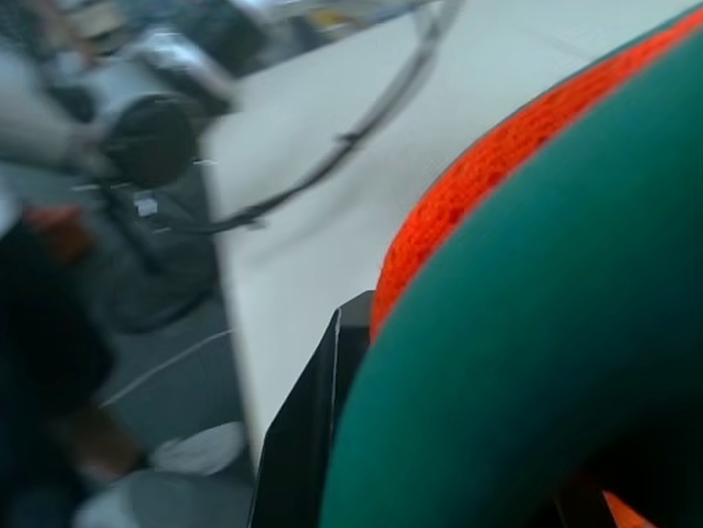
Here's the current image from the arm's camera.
(1) distance camera point x=39, y=116
[mm] Roughly is fine.
Solution: 327mm.
(2) What's the camera depth reading for point x=247, y=256 (mm)? Roughly is fine.
Solution: 410mm.
(3) Range to point x=142, y=510 (mm)? Roughly is fine.
Solution: 409mm.
(4) So is point x=13, y=123 further from the camera than 800mm, would you say? Return a boolean.
Solution: False
(5) When you look at this photo, can you tell me which of the two, point x=286, y=416 or point x=136, y=181, is positioned farther away from the camera that took it?
Solution: Point x=136, y=181.
